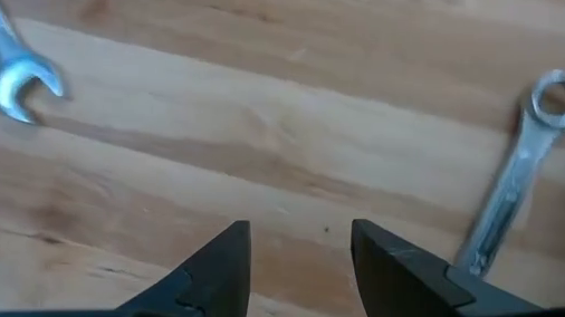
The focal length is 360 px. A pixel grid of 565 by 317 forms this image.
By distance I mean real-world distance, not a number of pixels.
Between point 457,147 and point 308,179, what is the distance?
0.059 m

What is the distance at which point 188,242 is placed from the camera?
5.73 inches

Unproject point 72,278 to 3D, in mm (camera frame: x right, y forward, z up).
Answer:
(-88, 146, -50)

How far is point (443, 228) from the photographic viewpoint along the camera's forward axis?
14.1 centimetres

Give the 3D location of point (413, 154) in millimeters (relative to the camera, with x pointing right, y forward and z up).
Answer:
(51, 144, 1)

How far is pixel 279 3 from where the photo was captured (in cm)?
15.1

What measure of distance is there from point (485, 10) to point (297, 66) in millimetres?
77

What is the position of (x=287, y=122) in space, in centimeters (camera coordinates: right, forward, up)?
(0.2, 14.7, 1.5)

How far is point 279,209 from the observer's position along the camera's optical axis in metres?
0.145

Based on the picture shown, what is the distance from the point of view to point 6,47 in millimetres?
153

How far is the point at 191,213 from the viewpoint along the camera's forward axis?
0.480ft

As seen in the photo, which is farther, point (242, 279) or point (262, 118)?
point (262, 118)

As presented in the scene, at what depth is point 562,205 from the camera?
0.457 ft

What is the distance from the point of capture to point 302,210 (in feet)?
0.473

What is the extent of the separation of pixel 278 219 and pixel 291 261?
0.018m

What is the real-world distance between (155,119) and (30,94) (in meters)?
0.057

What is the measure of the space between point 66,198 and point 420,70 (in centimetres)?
15.5

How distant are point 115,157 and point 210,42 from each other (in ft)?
0.204

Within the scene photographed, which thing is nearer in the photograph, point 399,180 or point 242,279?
point 242,279

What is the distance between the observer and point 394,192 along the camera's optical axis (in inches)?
5.63
